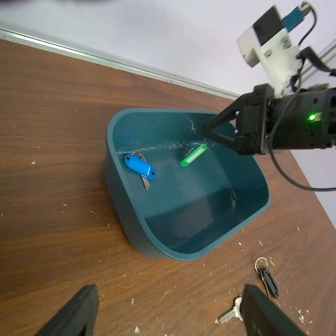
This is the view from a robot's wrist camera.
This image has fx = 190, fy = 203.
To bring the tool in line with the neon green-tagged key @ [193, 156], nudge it right.
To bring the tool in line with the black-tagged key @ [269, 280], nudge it right.
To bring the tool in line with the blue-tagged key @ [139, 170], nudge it left.
